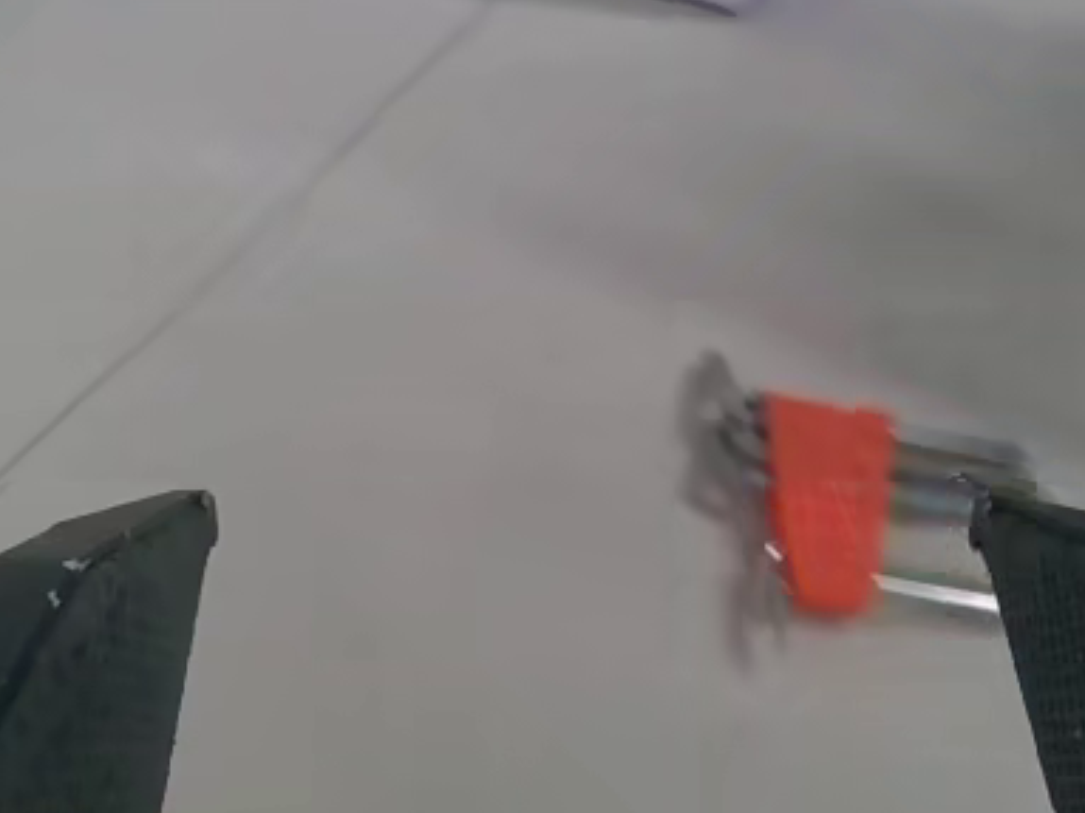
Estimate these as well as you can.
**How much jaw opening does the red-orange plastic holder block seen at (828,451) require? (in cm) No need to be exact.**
2 centimetres

